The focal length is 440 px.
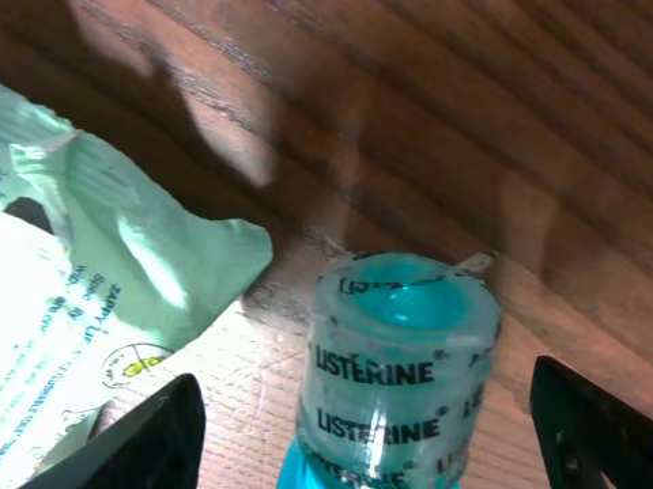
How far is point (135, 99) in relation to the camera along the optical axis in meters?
0.09

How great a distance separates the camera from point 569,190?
0.10 meters

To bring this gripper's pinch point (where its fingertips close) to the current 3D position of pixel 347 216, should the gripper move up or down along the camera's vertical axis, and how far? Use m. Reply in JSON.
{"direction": "up", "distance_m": 0.041}

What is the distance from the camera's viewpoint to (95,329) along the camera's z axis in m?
0.08

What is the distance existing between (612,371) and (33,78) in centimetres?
16.2

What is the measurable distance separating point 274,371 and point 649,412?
11.5 cm

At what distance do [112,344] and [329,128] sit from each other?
6.0 centimetres

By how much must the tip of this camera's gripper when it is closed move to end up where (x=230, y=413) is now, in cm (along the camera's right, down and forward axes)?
(-3.4, 1.5, 3.6)

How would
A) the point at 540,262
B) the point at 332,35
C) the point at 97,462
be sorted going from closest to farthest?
1. the point at 97,462
2. the point at 332,35
3. the point at 540,262

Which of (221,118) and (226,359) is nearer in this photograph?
(221,118)

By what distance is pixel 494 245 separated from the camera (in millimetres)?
106

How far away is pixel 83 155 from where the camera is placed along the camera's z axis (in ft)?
0.26

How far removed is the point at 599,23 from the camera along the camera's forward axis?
0.280 feet

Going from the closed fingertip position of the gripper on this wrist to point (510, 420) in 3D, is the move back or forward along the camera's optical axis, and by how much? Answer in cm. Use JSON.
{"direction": "forward", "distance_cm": 3.6}

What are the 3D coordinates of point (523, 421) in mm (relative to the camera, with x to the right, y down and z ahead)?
(60, 54, 131)

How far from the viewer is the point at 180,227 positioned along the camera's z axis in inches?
3.40

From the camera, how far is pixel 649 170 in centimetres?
9.8

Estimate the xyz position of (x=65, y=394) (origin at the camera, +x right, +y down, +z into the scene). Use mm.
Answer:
(-48, 28, 85)

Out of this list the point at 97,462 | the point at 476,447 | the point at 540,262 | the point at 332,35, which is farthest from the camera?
the point at 476,447

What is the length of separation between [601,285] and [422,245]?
50mm

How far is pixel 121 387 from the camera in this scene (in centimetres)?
8.4

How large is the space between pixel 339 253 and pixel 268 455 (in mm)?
73

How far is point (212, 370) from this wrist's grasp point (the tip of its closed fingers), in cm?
4.7

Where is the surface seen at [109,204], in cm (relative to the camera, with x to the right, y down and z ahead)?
(-3.8, -0.7, 8.0)

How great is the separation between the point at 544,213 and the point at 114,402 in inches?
4.97

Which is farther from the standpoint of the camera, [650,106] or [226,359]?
[226,359]

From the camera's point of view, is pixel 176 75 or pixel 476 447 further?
pixel 476 447
